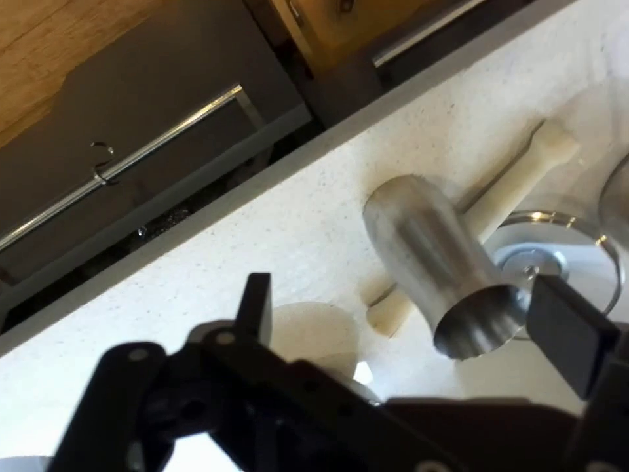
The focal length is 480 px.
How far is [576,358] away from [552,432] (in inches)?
2.13

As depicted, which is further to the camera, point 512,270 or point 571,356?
point 512,270

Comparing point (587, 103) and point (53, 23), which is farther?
point (53, 23)

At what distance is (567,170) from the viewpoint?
0.509 metres

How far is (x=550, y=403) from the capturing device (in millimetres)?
549

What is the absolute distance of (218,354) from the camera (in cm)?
10.8

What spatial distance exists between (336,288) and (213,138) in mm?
204

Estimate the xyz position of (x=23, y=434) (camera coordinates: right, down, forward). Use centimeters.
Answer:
(-32.9, 22.4, 53.8)

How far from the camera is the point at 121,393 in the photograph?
9.3cm

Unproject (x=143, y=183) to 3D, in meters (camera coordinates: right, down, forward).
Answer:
(-0.165, -0.050, 0.462)

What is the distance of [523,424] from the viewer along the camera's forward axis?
0.089m

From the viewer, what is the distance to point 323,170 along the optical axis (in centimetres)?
43.1

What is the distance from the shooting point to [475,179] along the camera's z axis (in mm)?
486

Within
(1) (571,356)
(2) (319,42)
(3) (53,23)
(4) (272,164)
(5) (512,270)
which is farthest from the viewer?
(3) (53,23)

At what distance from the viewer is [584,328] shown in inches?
5.07

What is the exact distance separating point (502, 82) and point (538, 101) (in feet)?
0.154

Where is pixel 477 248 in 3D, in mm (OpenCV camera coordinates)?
(129, 10, 383)

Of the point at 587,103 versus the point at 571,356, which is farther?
the point at 587,103

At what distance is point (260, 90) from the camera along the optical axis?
48.4 cm

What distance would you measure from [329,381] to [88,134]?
625 mm

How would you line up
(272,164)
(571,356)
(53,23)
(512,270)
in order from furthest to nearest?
(53,23) > (512,270) > (272,164) > (571,356)

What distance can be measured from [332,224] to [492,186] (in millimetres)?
171

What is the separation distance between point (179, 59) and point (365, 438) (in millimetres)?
680
